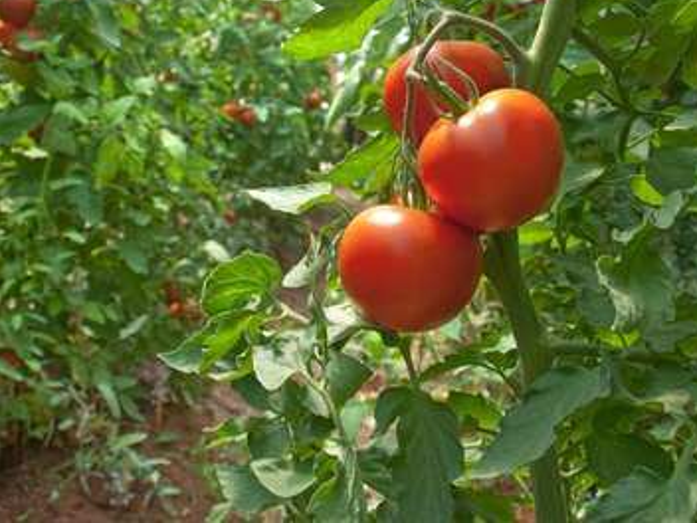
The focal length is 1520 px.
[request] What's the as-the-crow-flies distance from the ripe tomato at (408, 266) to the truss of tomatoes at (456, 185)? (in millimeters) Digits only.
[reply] 49
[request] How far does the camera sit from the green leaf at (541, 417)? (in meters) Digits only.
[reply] 0.77
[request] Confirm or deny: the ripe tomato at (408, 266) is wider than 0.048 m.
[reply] Yes
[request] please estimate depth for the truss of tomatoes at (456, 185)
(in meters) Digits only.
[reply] 0.78
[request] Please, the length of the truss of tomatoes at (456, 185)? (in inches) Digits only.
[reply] 6
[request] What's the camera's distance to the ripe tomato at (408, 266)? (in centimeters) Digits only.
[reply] 79
